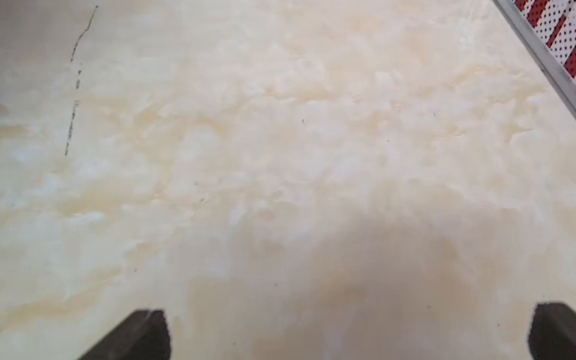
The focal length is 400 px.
Which one is more distant from the lens: the point at <272, 16> or the point at <1, 249>? Answer in a sentence.
Answer:
Of the point at <272, 16> and the point at <1, 249>, the one with the larger depth is the point at <272, 16>.
Which one is more distant from the lens: the point at <308, 336> or the point at <369, 198>? Answer in a sentence.
Answer:
Of the point at <308, 336> and the point at <369, 198>, the one with the larger depth is the point at <369, 198>.
Which one is more distant from the lens: the point at <448, 183> or the point at <282, 65>? Answer in a sentence.
Answer:
Of the point at <448, 183> and the point at <282, 65>, the one with the larger depth is the point at <282, 65>.
At what distance from the camera does the point at <305, 112> appear? Answer in a sentence.
Answer:
Along the camera's viewing axis, the point at <305, 112> is 279 millimeters out.
What's the straight distance from the point at <1, 249> over to the point at <448, 183>? Answer in a sentence.
Answer:
The point at <1, 249> and the point at <448, 183> are 249 millimeters apart.
how far between the point at <308, 336> and the point at <272, 16>
Answer in a sentence.
Answer:
The straight-line distance between the point at <308, 336> and the point at <272, 16> is 251 millimeters.
